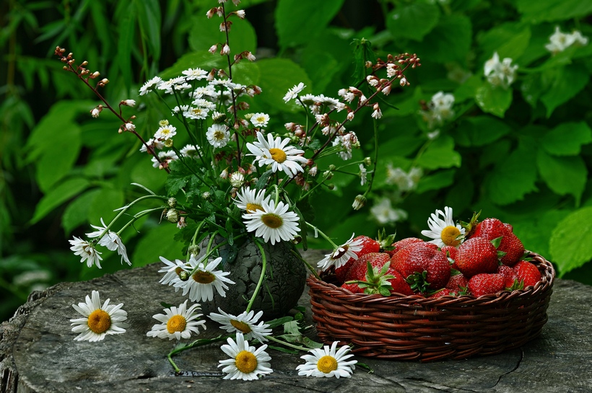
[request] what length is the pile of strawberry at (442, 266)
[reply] around 17.1 cm
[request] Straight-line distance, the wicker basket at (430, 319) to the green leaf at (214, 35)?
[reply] Roughly 50.5 cm.
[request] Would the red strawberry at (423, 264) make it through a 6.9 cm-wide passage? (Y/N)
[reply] Y
